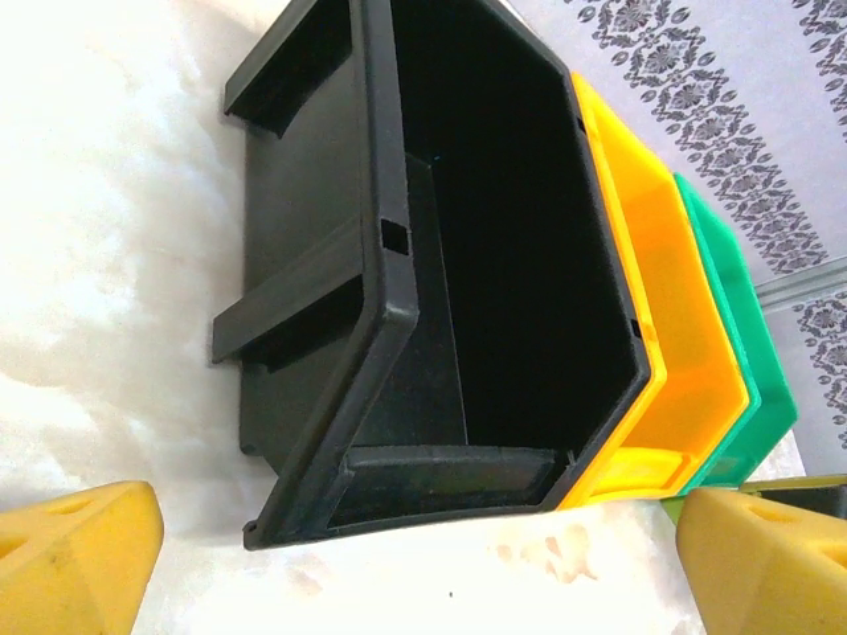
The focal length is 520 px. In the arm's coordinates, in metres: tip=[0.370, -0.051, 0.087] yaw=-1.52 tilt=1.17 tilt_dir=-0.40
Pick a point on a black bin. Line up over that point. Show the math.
Black bin: at (399, 265)
Spot straight below the gripper: (313, 529)
Offset right in the image ≈ -0.016 m, ignoring height (the point only appears right of the landing spot because of the viewpoint)
Offset up in the image ≈ 0.042 m
Image right, in the arm's axes = (cos(yaw), sin(yaw)) = (cos(-1.52), sin(-1.52)) = (0.051, -0.999)
Image up, in the arm's axes = (-sin(yaw), cos(yaw)) = (0.999, 0.051)
Move = offset right · image right + offset up · image up = -0.016 · (0.051, -0.999) + 0.042 · (0.999, 0.051) = (0.041, 0.018) m
Target = tip + move = (0.370, -0.051) + (0.041, 0.018) = (0.411, -0.033) m
Distance to move = √(0.041² + 0.018²) = 0.045 m
Lined up already (within 0.02 m)? 0.045 ≥ 0.02, so no
